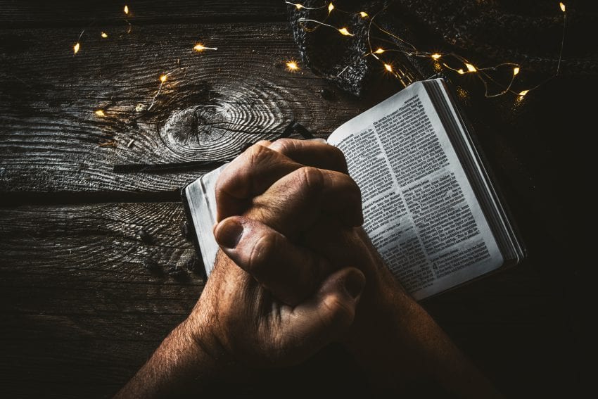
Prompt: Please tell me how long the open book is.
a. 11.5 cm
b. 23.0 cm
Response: b. 23.0 cm

